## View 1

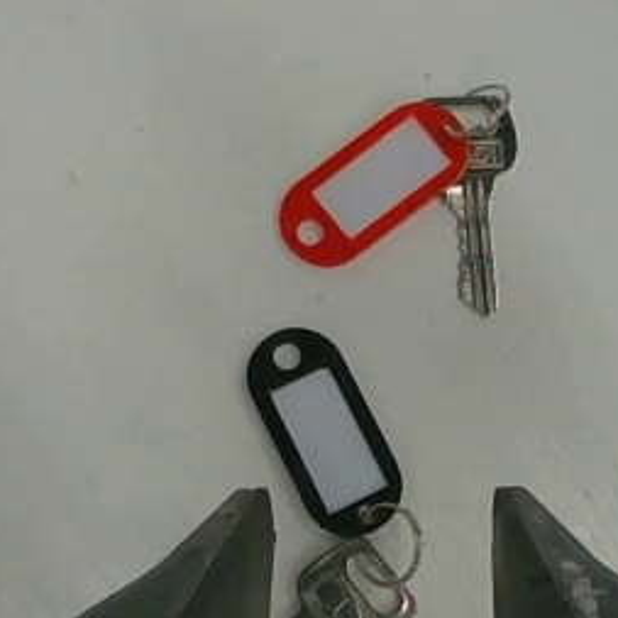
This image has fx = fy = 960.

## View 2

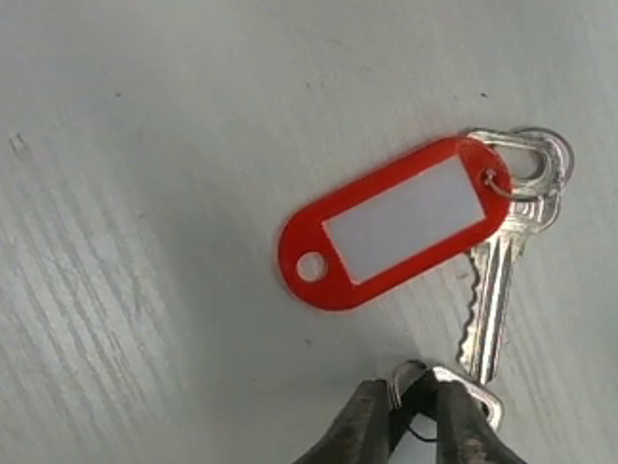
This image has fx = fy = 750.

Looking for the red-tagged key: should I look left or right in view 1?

Right

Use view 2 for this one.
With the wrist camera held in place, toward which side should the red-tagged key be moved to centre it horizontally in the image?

Left

